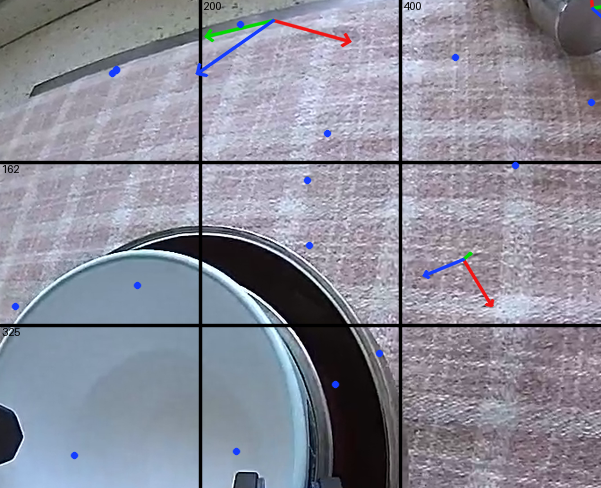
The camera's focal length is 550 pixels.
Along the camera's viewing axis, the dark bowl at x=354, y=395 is 132 millimetres out.
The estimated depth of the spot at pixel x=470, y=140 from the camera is 226 millimetres.
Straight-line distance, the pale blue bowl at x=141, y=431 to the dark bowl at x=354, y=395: 70 millimetres.
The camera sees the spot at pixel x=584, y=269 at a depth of 188 millimetres.
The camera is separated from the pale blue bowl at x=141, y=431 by 158 millimetres.
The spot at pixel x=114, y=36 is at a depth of 430 millimetres.
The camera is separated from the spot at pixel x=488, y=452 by 176 millimetres.
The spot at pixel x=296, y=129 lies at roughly 264 millimetres from the camera.
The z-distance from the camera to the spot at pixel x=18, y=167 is 356 millimetres.
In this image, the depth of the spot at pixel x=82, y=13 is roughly 482 millimetres.
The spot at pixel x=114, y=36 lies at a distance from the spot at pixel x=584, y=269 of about 401 millimetres.
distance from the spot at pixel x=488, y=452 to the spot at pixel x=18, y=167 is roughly 347 millimetres
